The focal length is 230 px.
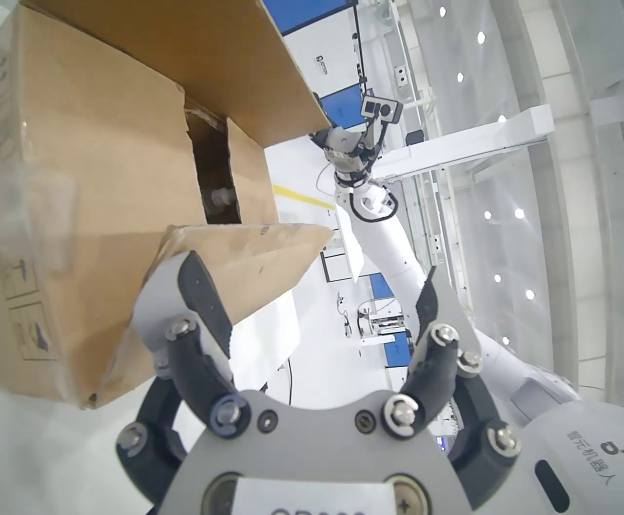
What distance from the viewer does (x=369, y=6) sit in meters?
4.575

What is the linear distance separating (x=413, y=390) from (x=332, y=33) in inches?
135.37

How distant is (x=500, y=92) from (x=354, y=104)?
308.2 centimetres

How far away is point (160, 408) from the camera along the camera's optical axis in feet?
0.241

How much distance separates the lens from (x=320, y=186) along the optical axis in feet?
13.519

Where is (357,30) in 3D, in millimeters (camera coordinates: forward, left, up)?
(2460, -432, 2533)

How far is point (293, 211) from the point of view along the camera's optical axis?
8.973 ft

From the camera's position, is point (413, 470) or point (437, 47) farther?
point (437, 47)

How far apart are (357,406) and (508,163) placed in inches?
263.94

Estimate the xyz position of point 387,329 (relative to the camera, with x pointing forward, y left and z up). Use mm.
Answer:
(4620, -1376, -1443)

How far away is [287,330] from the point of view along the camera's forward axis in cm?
70.2

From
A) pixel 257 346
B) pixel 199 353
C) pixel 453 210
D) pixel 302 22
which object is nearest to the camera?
pixel 199 353

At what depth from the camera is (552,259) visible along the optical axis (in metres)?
4.591

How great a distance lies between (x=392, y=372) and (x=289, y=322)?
224.70 inches

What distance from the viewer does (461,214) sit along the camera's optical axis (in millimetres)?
6151

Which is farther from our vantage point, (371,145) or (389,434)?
(371,145)

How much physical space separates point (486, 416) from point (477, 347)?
0.069 ft

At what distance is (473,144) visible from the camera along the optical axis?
14.967ft

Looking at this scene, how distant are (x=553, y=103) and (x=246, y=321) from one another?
5.846 metres

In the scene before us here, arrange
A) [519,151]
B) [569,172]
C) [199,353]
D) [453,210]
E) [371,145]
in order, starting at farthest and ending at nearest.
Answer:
[453,210] > [519,151] > [569,172] > [371,145] > [199,353]

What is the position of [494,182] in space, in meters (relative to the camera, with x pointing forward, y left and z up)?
(5.347, -4.156, 1.773)

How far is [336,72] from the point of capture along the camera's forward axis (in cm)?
304.3

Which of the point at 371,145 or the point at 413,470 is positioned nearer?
the point at 413,470
